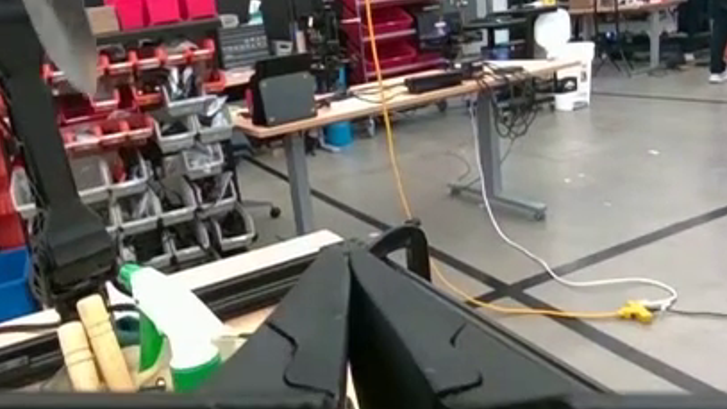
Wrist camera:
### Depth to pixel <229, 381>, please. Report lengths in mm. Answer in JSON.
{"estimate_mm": 60}

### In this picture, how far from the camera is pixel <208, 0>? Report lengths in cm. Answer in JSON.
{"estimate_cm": 211.7}

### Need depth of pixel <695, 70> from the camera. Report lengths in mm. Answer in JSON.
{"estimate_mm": 6115}

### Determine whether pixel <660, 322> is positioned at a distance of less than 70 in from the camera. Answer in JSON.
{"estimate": false}

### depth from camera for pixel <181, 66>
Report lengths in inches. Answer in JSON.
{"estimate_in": 83.4}

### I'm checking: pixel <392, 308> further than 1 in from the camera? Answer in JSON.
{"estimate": true}

